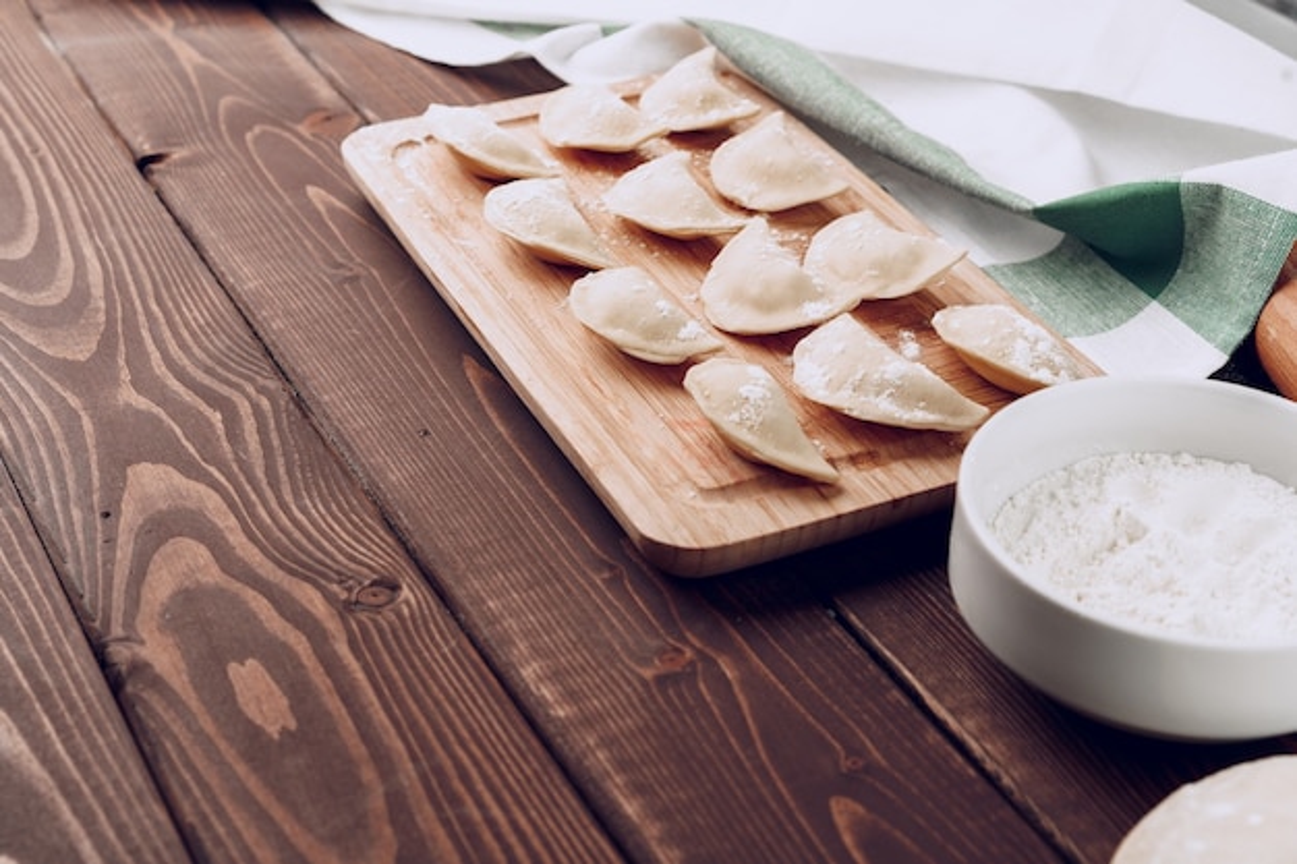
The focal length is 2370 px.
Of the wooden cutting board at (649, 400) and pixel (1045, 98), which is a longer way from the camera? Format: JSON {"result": "pixel (1045, 98)"}
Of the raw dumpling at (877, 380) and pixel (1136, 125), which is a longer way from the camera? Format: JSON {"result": "pixel (1136, 125)"}
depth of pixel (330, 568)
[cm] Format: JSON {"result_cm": 88}
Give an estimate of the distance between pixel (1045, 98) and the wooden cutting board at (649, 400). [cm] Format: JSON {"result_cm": 37}
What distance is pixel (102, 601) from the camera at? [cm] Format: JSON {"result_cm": 86}
